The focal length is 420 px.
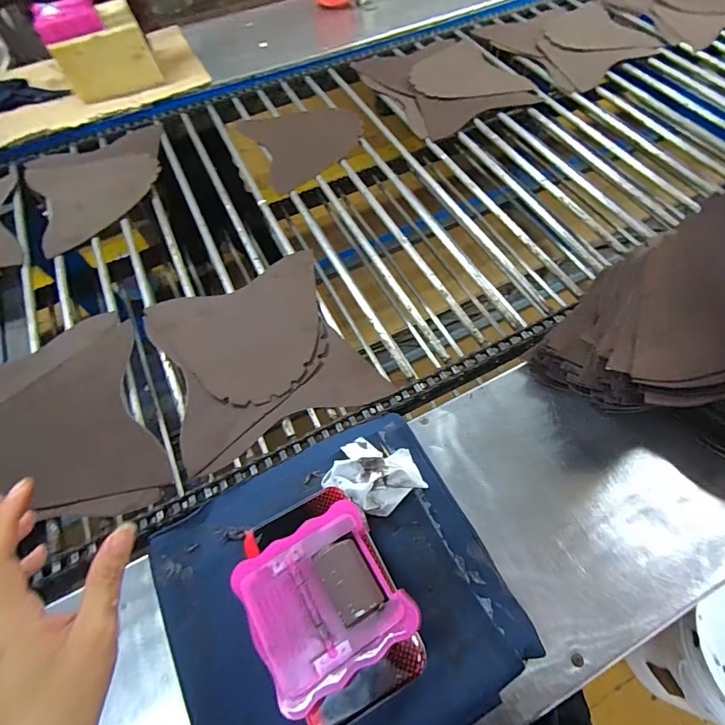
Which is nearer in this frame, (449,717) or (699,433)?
(449,717)

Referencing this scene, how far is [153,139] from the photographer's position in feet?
2.91

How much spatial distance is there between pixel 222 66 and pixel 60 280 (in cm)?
63.4

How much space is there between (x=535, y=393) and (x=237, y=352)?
0.41 metres

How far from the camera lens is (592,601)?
395 mm

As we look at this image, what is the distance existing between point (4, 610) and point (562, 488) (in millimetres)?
466

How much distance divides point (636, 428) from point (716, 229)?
0.755 ft

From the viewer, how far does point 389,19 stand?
1.08m

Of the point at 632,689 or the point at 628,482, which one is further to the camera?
the point at 632,689

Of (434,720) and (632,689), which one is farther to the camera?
(632,689)

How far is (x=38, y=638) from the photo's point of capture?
0.757ft

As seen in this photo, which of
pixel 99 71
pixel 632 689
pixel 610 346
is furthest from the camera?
pixel 632 689

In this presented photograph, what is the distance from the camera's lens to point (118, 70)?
862 millimetres

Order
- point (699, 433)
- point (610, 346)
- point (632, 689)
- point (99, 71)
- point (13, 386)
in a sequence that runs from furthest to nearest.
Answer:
point (632, 689)
point (99, 71)
point (13, 386)
point (699, 433)
point (610, 346)

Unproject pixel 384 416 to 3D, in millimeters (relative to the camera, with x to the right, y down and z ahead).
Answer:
(29, 69, 523)

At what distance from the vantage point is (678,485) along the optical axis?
44.3 cm

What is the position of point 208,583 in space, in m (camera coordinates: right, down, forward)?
(-0.153, 0.223, 0.424)

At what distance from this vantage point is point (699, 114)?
78.6 centimetres

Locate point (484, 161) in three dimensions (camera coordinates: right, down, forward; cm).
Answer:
(22.8, -37.0, 77.3)

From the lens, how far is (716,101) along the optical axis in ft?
2.62

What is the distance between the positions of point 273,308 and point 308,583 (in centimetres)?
42.9

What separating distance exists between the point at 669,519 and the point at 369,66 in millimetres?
1040

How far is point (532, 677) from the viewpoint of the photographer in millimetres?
369
